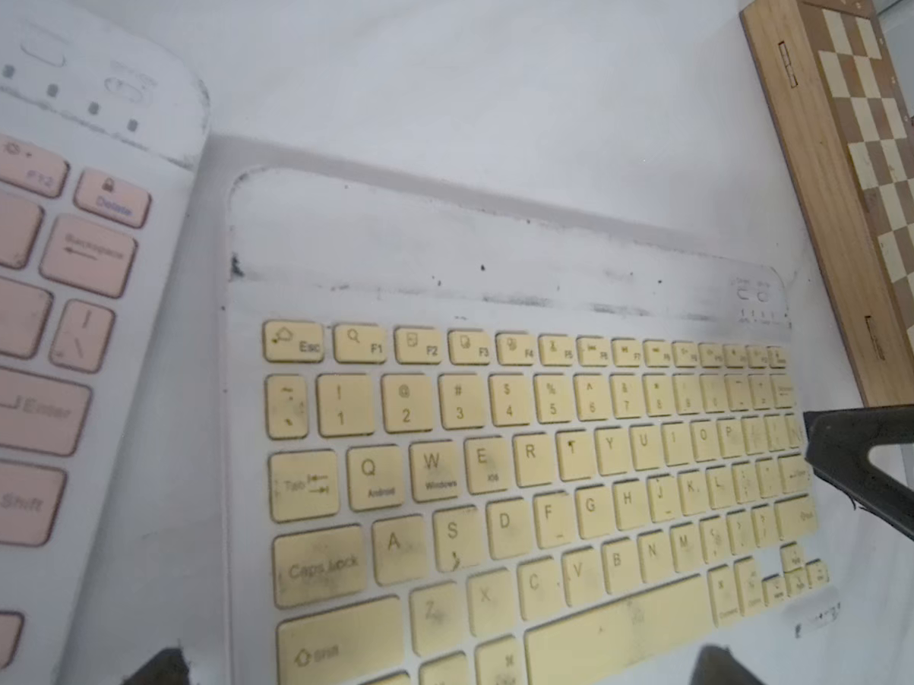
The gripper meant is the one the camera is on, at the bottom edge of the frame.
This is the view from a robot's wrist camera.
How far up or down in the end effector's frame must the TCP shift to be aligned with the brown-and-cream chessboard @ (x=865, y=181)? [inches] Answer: up 2.2
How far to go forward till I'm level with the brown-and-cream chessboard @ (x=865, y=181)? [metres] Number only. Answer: 0.244
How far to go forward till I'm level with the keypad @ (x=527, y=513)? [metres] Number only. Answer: 0.054
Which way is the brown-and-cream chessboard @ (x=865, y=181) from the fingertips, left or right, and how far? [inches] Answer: right 9.4
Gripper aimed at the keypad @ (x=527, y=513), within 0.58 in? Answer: no
